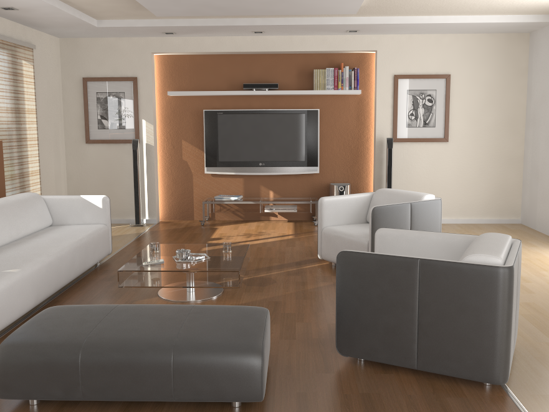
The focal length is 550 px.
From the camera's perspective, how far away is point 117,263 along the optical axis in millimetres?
5456

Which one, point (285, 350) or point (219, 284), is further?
point (219, 284)

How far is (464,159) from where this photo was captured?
24.2ft

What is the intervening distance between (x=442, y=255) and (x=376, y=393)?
43.1 inches

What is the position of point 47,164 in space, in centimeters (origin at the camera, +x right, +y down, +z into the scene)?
(-289, -52, 703)

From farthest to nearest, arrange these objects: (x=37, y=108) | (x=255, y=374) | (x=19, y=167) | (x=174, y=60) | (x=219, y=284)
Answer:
(x=174, y=60)
(x=37, y=108)
(x=19, y=167)
(x=219, y=284)
(x=255, y=374)

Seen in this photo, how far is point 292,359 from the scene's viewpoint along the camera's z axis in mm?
3233

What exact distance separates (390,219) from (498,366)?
2.12 metres

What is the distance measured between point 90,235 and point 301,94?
363 cm

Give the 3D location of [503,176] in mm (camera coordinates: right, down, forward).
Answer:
(3079, -402, 7398)

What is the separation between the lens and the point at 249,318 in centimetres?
293

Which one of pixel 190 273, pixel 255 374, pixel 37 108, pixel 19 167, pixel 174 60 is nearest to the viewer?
pixel 255 374

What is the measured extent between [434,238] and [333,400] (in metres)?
1.30

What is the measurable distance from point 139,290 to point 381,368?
2.28 metres

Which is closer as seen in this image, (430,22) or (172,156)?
(430,22)

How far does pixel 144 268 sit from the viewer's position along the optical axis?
410cm

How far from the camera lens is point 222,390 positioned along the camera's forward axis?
8.51 ft

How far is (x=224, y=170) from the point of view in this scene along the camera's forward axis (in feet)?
25.3

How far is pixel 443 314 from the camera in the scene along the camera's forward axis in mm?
2858

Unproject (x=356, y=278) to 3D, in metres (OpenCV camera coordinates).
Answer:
(0.45, 0.40, 3.05)

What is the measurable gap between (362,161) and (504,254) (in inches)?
194

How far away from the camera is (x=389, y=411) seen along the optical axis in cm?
265

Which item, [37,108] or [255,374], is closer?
[255,374]
